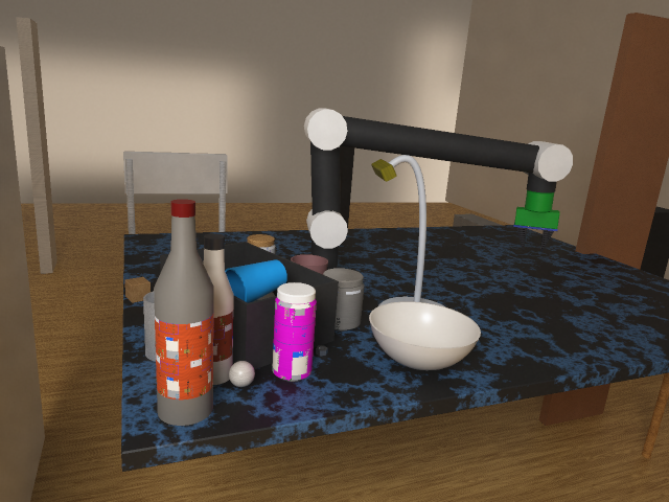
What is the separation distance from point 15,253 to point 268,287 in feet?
2.77

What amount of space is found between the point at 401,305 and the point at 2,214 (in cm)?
97.6

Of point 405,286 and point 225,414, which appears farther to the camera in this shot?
point 405,286

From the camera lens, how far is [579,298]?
1297 mm

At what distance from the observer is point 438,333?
3.207 feet

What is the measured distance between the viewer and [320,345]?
0.95 meters

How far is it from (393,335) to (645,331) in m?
0.59

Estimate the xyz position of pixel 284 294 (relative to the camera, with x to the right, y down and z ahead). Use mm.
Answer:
(-76, 66, 781)

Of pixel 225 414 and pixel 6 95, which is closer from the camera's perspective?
pixel 225 414

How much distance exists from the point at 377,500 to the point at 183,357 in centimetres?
107.3

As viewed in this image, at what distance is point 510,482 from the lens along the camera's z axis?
5.286 feet

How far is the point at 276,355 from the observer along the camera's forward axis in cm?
81.4

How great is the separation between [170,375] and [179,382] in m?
0.01

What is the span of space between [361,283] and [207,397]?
39.9 centimetres

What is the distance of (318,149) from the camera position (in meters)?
1.10

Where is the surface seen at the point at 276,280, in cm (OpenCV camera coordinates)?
(-10.4, 5.3, 91.7)

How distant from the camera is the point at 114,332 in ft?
7.83

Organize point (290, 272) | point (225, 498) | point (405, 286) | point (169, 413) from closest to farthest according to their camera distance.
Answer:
1. point (169, 413)
2. point (290, 272)
3. point (405, 286)
4. point (225, 498)

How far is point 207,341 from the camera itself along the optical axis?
0.68 metres

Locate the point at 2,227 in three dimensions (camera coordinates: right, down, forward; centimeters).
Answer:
(-79.4, -5.6, 122.3)

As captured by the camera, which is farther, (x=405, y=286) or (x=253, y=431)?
(x=405, y=286)

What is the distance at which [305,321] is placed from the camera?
79.1 centimetres

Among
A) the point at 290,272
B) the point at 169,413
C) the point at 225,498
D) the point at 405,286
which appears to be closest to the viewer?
the point at 169,413
